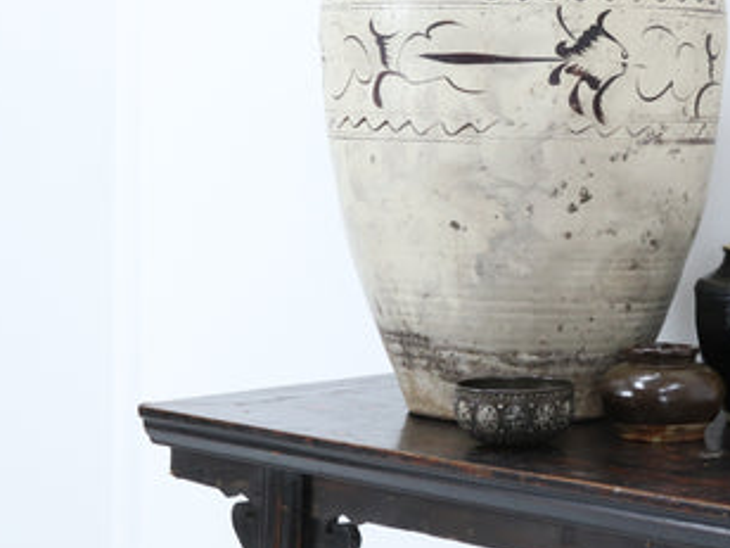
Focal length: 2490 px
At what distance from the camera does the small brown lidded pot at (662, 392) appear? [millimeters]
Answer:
2300 millimeters
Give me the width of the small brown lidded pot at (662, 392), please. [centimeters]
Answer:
11 centimeters
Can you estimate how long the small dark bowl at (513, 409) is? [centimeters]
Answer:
11 centimeters
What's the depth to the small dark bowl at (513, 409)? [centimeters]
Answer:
225 centimeters
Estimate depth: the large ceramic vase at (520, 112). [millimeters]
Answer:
2337 millimeters
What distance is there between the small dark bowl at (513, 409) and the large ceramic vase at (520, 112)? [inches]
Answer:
11 inches
